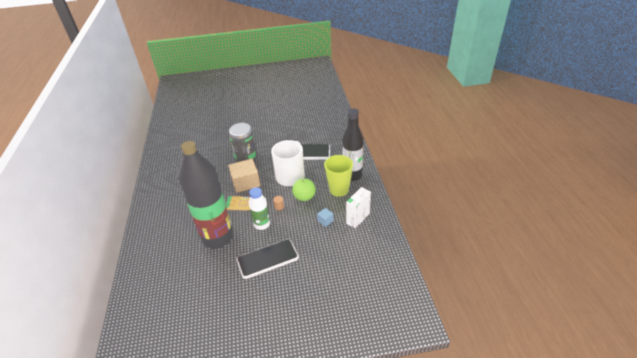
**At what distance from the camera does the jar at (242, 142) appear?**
1.29 m

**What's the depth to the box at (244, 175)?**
1.23 m

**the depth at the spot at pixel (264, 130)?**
1.49 m

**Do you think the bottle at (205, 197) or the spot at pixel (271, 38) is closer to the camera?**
the bottle at (205, 197)

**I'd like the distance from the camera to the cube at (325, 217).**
1.13 m

